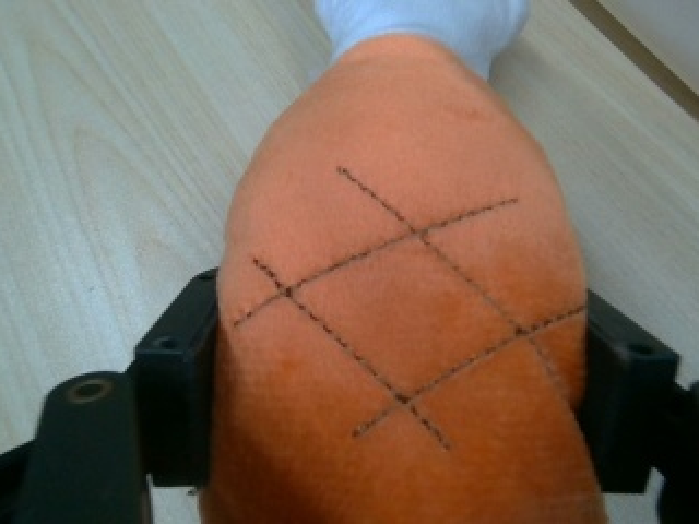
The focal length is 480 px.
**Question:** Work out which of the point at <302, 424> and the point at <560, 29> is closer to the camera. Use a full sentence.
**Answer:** For the point at <302, 424> versus the point at <560, 29>, closer to the camera is the point at <302, 424>.

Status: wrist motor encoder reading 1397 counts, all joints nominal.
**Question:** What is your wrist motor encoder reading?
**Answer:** 1397 counts

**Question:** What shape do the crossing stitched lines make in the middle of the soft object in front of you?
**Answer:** A four-sided diamond shape

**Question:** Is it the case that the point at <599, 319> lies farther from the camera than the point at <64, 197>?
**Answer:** No.

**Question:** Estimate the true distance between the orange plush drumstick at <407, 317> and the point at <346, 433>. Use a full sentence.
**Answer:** The point at <346, 433> lies at a distance from the orange plush drumstick at <407, 317> of about 18 millimetres.

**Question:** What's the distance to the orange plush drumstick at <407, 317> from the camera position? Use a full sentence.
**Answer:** Along the camera's viewing axis, the orange plush drumstick at <407, 317> is 69 millimetres out.

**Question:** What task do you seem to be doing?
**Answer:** You seem to be grasping a plush toy drumstick, perhaps to pick it up or put it down.

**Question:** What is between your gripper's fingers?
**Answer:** An orange plush drumstick

